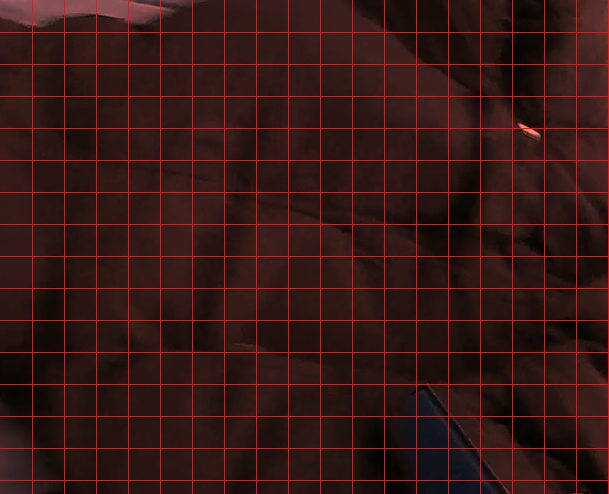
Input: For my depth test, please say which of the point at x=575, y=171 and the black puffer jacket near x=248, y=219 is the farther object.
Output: point at x=575, y=171
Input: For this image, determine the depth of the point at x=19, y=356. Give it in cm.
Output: 22.3
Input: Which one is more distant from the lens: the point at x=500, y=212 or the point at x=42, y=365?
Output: point at x=500, y=212
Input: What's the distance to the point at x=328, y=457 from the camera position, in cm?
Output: 23.0
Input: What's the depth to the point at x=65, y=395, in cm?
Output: 21.2
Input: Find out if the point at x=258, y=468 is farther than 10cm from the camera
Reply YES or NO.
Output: YES.
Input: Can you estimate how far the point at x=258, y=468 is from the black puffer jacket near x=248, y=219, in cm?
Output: 12.3
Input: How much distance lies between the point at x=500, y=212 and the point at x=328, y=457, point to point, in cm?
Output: 18.1
